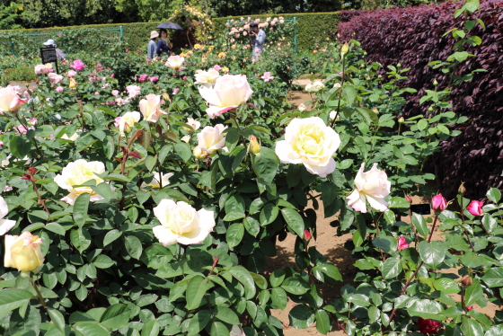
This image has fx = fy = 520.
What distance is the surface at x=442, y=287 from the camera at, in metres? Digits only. 1.139
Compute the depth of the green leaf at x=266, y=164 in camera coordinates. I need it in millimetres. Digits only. 1090
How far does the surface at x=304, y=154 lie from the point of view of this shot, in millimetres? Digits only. 1071
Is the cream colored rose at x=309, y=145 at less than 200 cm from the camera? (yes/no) Yes.
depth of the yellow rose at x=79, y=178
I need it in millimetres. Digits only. 1116
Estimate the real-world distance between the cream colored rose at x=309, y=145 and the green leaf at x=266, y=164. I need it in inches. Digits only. 3.8
